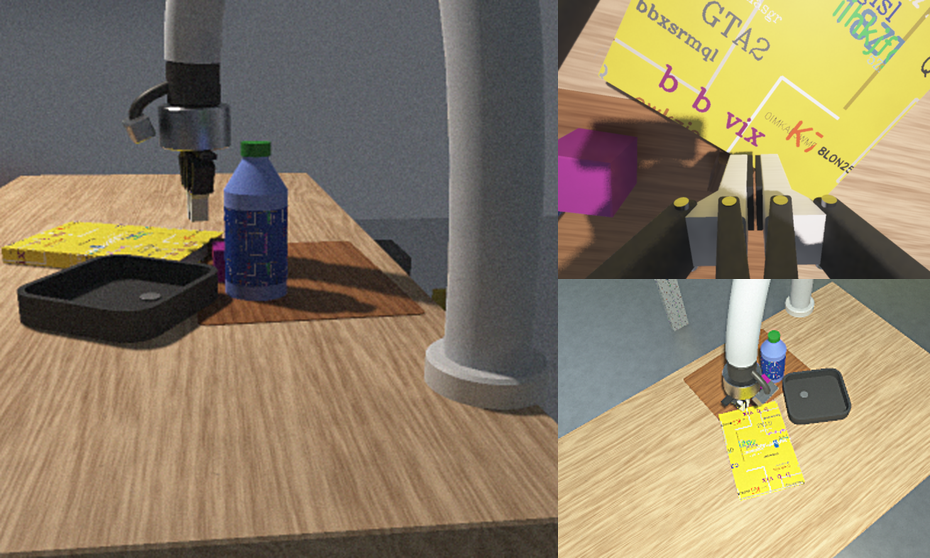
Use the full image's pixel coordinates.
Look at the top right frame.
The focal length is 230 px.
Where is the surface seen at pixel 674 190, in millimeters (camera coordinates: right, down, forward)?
(-51, 38, 174)

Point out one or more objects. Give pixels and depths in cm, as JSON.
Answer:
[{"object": "cube", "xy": [591, 172], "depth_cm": 12.4}]

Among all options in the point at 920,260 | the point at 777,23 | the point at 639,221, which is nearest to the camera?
the point at 777,23

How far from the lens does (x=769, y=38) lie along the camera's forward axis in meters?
0.12

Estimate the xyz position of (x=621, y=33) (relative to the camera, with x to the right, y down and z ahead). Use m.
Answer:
(-0.060, -0.052, 0.114)

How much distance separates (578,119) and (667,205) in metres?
0.08

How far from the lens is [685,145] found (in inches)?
6.28

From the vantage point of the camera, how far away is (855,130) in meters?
0.14

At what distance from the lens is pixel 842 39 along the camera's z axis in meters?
0.12

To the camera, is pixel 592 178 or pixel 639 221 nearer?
pixel 592 178

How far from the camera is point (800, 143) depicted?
14.0 centimetres

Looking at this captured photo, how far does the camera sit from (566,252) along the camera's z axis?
19.6 centimetres

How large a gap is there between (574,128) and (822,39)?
0.16m

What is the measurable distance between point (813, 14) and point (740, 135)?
0.07 metres

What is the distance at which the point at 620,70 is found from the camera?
0.12m

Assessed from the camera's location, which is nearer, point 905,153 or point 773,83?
point 773,83

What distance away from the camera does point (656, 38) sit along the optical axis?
11.6 centimetres

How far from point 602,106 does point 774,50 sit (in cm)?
11.1
